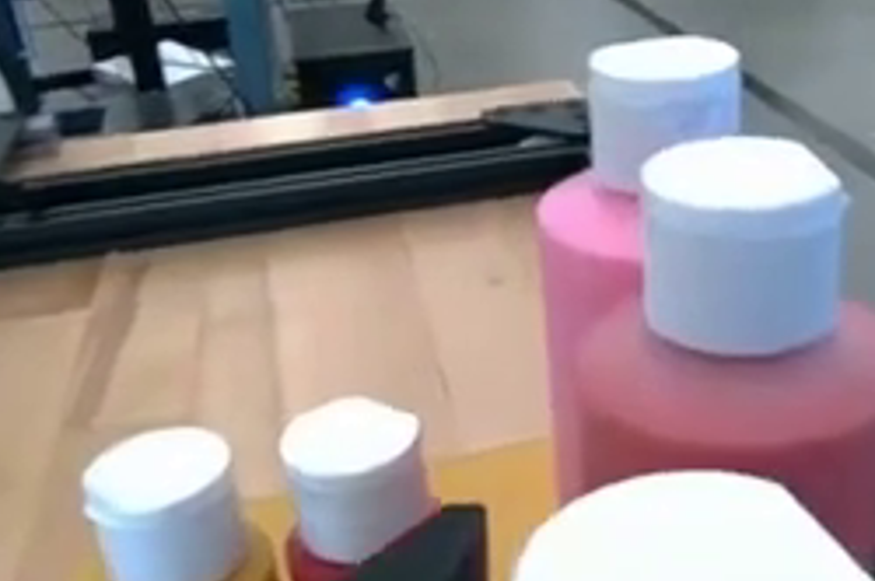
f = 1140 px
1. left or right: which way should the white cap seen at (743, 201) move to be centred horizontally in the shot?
left
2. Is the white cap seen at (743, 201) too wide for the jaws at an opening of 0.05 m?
No
